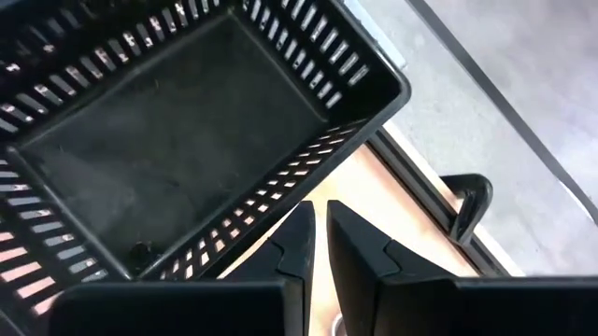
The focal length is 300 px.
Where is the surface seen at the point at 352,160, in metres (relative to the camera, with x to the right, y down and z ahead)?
(0.061, -0.009, 0.337)

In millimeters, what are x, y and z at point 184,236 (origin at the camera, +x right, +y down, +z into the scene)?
(-101, 61, 272)

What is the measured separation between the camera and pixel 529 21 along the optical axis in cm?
156.2

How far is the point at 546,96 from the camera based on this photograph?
150.4 cm

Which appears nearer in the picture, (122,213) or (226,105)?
(122,213)

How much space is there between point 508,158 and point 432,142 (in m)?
0.409

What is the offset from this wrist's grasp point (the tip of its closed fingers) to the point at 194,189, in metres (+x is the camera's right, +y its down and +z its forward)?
(-0.104, 0.001, 0.170)

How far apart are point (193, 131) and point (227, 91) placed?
0.165 ft

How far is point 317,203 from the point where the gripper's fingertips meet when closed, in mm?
210

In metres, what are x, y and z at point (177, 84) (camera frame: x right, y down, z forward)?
(-0.109, -0.076, 0.276)

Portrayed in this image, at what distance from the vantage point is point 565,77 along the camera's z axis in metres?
1.561

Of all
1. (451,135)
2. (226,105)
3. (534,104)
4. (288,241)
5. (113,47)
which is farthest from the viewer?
(534,104)

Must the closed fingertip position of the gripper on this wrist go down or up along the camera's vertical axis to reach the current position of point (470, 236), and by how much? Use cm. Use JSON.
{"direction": "down", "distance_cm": 5.2}

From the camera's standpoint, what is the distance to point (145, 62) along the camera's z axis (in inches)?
10.61

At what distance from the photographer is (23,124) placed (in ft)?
0.786

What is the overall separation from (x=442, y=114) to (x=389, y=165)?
1.140 metres

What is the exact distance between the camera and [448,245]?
345 millimetres

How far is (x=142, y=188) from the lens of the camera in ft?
0.880

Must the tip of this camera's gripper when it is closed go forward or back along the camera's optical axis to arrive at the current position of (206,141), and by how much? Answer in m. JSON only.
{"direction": "forward", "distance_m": 0.176}

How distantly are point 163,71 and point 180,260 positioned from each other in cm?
16.7

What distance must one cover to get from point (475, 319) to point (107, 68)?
0.298 metres

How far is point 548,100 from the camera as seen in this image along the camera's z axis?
1504mm

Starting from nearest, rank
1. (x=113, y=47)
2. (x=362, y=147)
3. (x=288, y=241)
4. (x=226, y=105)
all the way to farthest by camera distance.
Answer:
(x=288, y=241), (x=113, y=47), (x=226, y=105), (x=362, y=147)

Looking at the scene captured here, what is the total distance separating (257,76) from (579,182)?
1.845m

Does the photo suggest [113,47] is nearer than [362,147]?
Yes

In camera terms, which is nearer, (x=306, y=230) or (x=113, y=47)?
(x=306, y=230)

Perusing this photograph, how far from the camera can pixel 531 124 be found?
145.2 centimetres
